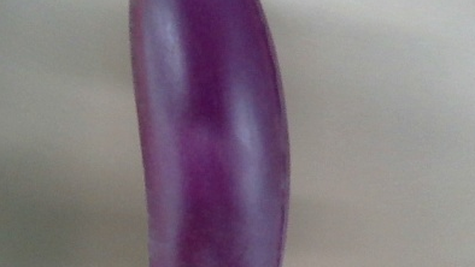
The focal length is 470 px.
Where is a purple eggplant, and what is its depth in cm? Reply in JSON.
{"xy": [209, 89], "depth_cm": 10.5}
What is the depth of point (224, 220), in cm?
11.6
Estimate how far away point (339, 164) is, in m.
0.238
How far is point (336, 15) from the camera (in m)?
0.208
